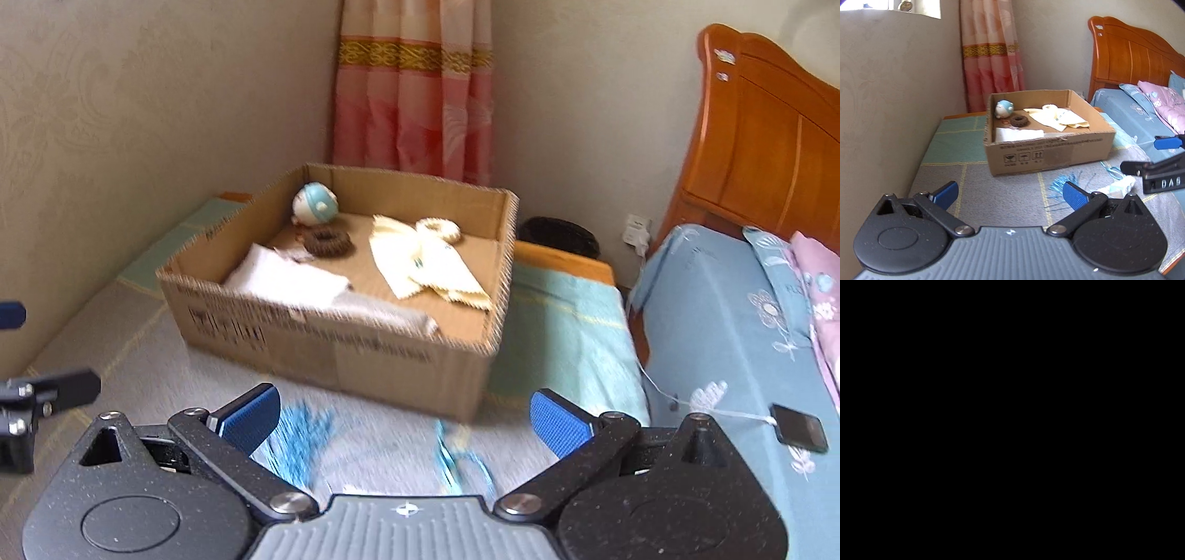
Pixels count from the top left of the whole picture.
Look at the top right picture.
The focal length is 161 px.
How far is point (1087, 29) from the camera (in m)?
0.954
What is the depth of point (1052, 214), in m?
0.232
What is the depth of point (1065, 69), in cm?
117.4
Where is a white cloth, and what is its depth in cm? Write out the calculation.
Location: (1018, 134)
Edges: (995, 135), (1043, 135)
Apparent span = 1043 - 995 = 48 px
Physical span ~ 10.8 cm
Depth = focal length * physical span / apparent span = 161 * 10.8 / 48 = 36.2 cm
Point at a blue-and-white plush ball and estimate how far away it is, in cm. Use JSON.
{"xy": [1004, 108], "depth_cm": 41.9}
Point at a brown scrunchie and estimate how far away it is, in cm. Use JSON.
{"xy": [1019, 121], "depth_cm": 40.2}
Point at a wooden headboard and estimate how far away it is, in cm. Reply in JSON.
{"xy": [1131, 58], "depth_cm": 91.6}
